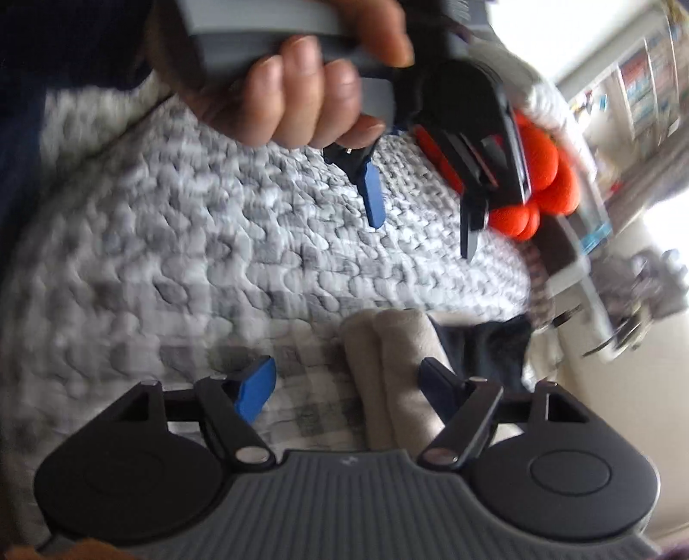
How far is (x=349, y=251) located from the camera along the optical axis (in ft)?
0.763

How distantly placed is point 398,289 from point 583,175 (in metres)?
1.315

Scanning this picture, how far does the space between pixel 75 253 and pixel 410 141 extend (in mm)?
599

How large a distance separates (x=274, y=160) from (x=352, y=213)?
7.9 centimetres

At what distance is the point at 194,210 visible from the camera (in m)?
0.166

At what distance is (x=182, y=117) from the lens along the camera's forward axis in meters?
0.199

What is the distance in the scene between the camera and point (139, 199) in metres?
0.147

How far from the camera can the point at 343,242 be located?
233 mm

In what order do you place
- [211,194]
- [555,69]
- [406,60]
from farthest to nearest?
[555,69], [211,194], [406,60]

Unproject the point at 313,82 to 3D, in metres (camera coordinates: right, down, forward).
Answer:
(-0.013, -0.080, 0.107)

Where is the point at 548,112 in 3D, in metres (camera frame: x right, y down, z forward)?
(0.389, -0.334, 0.458)

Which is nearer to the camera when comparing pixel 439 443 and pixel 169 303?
pixel 439 443

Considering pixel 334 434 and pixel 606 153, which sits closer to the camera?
pixel 334 434

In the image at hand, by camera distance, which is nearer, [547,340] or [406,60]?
[406,60]

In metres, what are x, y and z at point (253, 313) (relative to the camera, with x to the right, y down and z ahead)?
(-0.048, 0.014, 0.161)

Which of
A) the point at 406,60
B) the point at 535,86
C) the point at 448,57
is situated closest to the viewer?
the point at 406,60

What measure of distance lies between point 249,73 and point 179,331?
113mm

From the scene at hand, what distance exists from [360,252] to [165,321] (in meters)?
0.151

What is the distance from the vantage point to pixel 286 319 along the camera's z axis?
0.172 meters

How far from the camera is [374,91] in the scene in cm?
14.3

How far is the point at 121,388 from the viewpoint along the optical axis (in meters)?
0.105

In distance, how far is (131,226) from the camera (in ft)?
0.449

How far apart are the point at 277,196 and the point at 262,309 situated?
90mm
